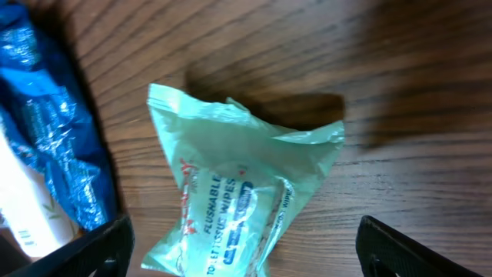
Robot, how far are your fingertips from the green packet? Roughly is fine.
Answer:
1 in
